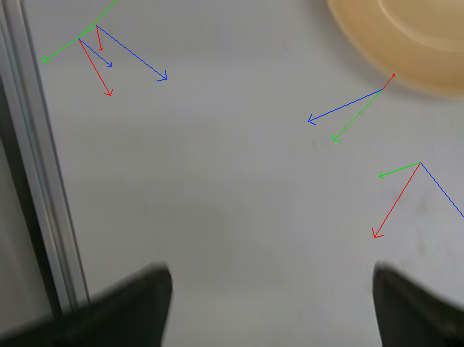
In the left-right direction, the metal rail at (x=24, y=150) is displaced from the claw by 20.7 cm left.
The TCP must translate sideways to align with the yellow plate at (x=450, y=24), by 11.2 cm right.
